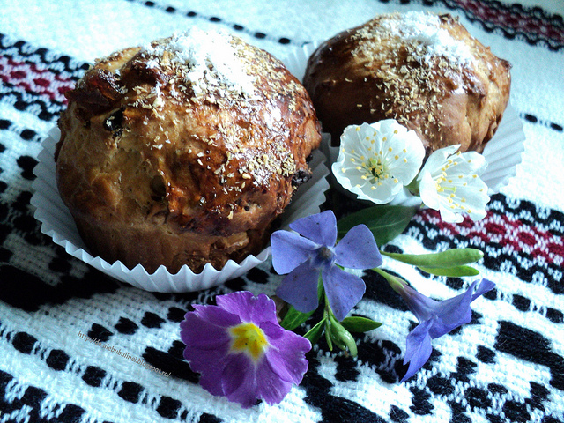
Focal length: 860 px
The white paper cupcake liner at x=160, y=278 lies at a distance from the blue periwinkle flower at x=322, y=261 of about 4.3cm.
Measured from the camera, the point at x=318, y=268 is 21.7cm away.
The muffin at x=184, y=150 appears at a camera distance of 21.1cm.
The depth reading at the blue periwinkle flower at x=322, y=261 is 21.7cm.
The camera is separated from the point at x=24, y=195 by 24.9cm.
